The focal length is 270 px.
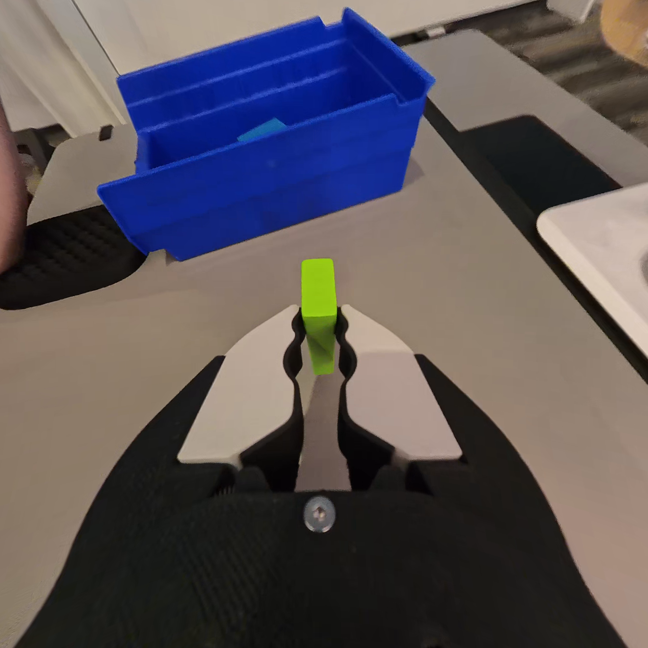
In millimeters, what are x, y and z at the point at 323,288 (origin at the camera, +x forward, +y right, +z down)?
(118, 0, -16)

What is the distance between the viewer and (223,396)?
0.079 m

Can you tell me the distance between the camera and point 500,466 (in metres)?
0.062

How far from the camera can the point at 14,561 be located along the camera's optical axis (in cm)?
18.6

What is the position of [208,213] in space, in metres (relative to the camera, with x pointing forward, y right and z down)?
(0.258, -0.110, -0.105)

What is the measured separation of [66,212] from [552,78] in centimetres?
259.4

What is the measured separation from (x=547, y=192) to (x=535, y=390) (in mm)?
219

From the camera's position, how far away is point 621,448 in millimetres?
174

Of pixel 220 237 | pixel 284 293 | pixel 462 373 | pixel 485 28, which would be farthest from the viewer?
pixel 485 28

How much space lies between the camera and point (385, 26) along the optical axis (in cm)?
207.7

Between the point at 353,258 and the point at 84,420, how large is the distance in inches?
10.91

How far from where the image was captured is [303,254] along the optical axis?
0.936ft

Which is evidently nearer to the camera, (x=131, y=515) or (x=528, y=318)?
(x=131, y=515)

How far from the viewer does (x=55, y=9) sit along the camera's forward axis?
4.818 ft

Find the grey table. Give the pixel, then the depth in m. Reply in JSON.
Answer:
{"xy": [456, 315], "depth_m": 0.232}

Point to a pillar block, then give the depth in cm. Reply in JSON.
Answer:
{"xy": [318, 315], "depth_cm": 11.2}

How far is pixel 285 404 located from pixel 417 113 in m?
0.274

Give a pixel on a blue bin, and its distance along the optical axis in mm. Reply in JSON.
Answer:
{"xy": [266, 196], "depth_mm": 262}

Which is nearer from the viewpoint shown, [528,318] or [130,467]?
[130,467]

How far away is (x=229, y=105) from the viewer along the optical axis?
351mm
